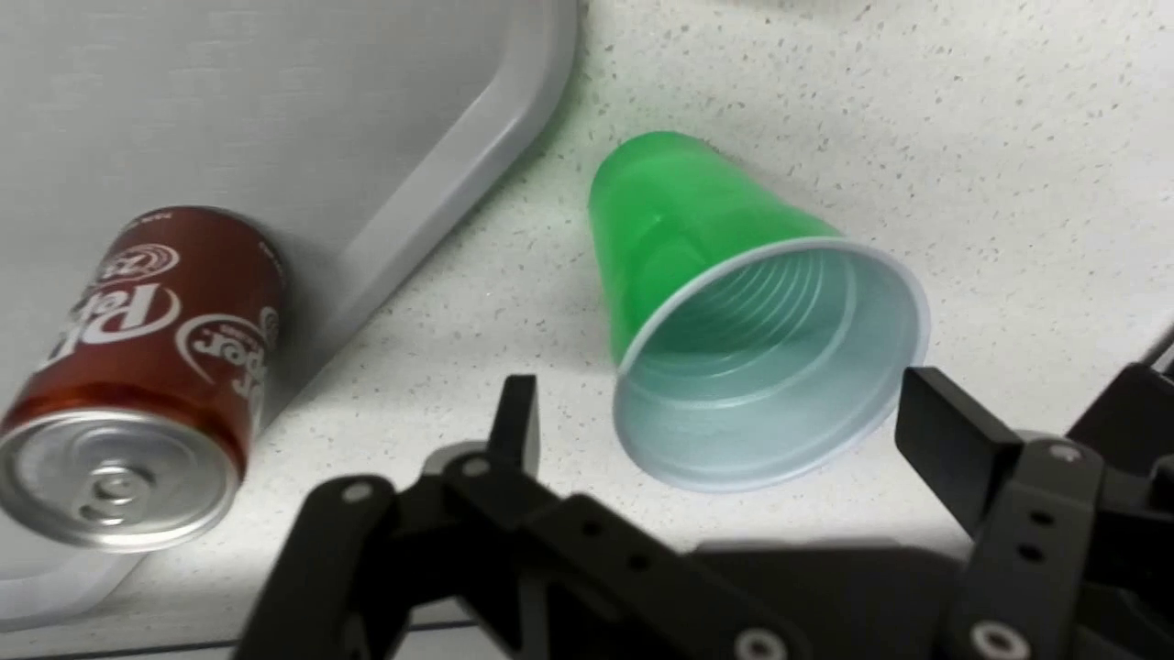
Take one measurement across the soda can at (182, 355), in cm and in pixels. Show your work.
True size ≈ 11.3 cm
Edges: (64, 543), (261, 233)
Size in pixels = √((261 − 64)² + (543 − 233)²) = 367 px
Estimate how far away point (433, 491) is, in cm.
11.2
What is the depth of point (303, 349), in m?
0.267
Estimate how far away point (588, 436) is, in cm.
35.7
